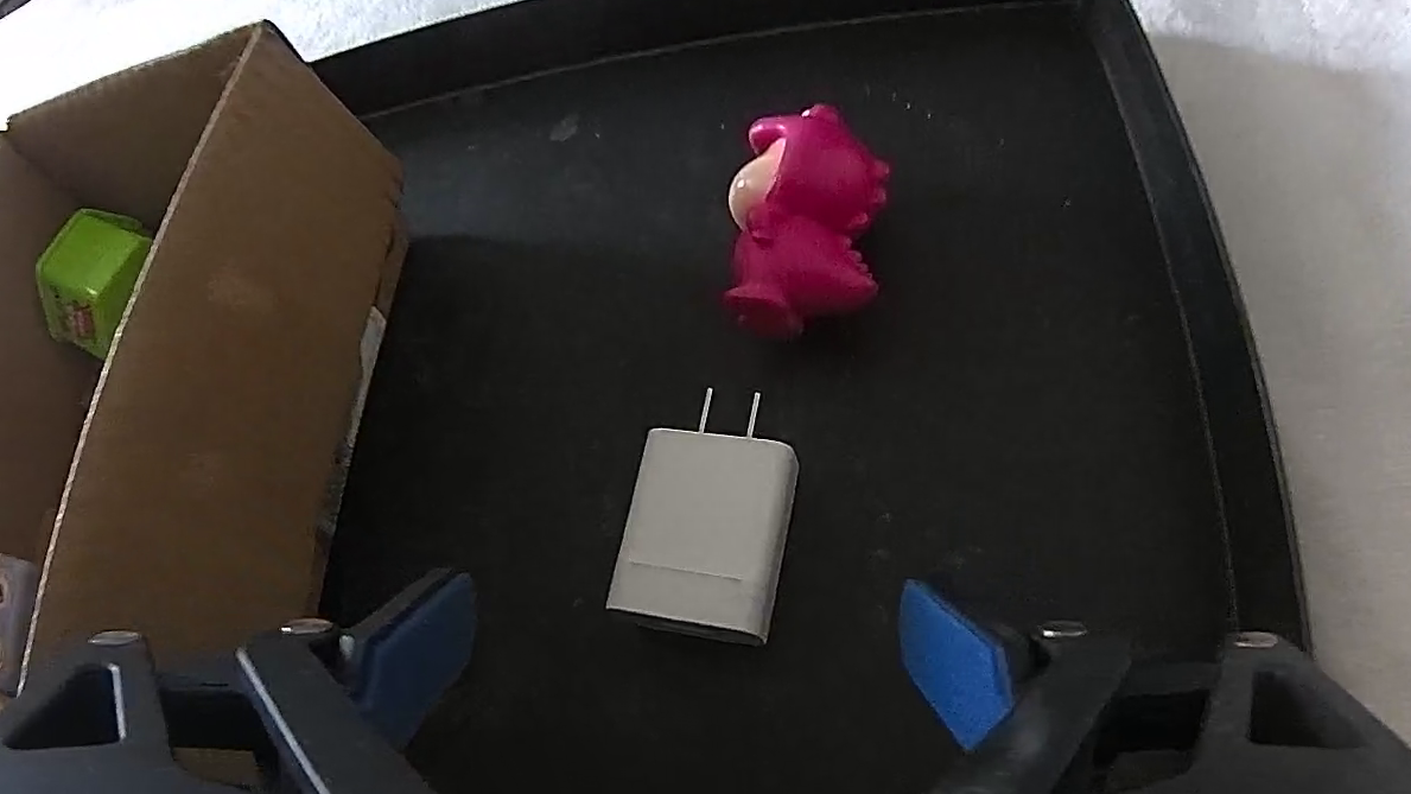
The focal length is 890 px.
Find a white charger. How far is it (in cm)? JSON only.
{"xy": [698, 565], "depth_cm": 19.5}
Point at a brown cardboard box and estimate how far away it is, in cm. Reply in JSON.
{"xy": [164, 480], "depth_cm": 17.4}
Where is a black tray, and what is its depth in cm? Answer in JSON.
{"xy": [1041, 431], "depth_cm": 20.3}
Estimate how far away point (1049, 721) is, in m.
0.071
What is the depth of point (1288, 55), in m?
0.241
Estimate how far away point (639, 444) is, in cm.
23.0
